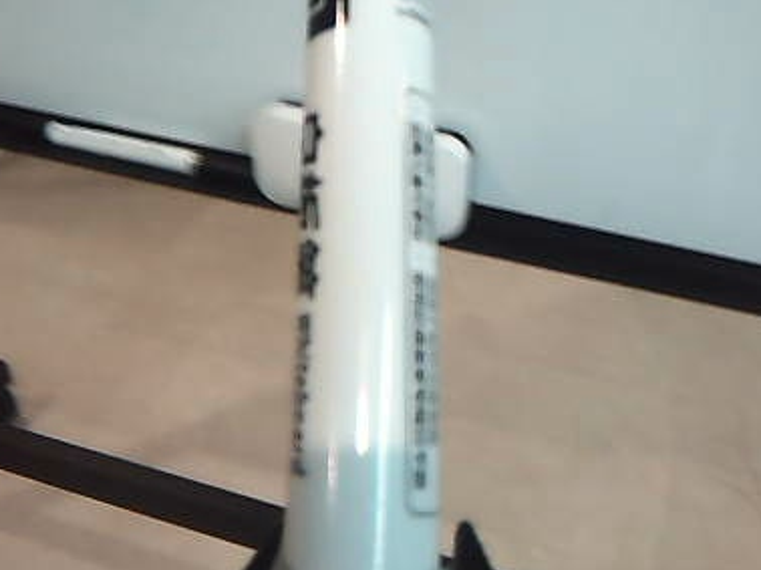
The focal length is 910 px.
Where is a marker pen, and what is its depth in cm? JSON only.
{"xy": [369, 208], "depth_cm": 9.6}
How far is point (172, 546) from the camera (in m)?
1.103
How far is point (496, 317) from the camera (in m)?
1.488
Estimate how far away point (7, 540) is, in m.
1.107
